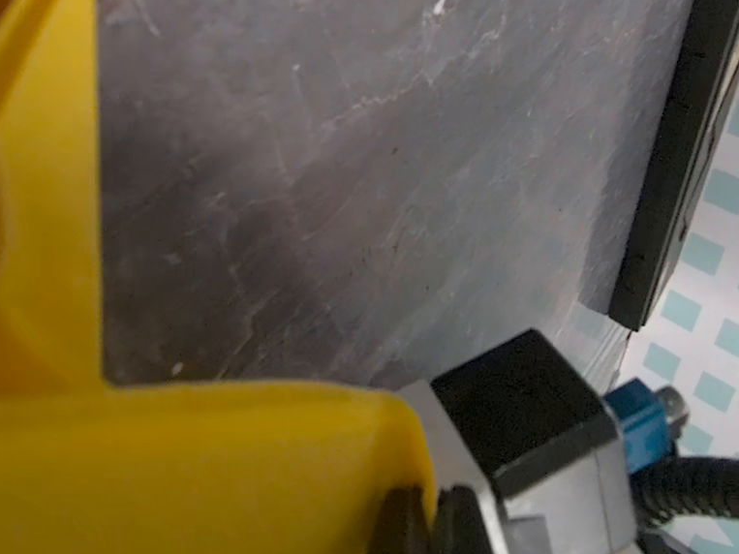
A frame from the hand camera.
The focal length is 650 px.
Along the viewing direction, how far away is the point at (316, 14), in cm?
It's 10.0 centimetres away.
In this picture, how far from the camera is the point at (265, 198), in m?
Estimated at 0.111 metres.
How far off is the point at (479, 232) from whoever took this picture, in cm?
Its depth is about 19.8 centimetres.
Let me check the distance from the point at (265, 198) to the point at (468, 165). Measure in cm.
Roughly 7.6 centimetres.
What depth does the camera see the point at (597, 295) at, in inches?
16.0 inches or so.
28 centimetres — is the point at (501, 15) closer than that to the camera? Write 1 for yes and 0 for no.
1
